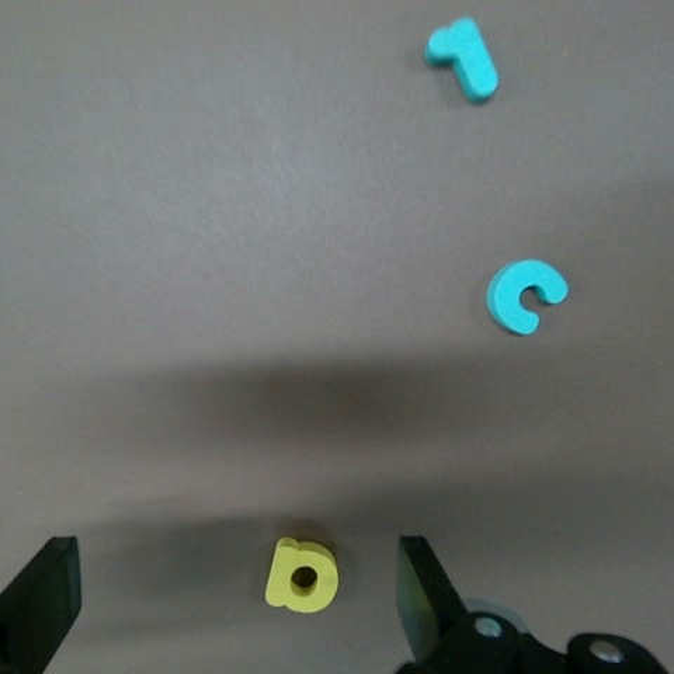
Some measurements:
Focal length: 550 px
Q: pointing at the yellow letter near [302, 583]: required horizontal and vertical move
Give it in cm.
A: right: 2.1 centimeters, down: 3.1 centimeters
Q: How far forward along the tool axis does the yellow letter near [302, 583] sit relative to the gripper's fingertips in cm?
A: approx. 3.7 centimeters
